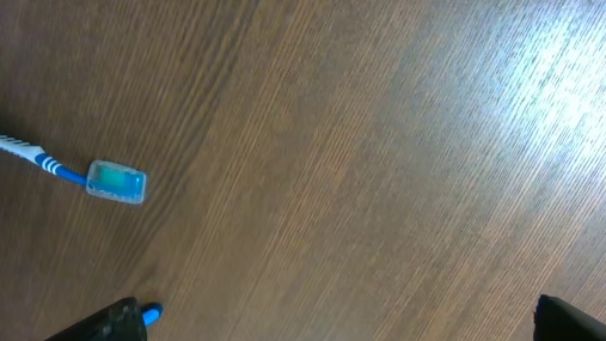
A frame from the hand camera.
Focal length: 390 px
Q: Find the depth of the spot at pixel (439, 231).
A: 11.4 inches
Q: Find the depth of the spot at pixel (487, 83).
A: 10.3 inches
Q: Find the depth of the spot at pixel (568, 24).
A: 9.9 inches
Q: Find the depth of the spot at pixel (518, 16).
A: 9.9 inches
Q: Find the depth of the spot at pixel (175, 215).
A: 11.5 inches
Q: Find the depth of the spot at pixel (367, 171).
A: 11.0 inches
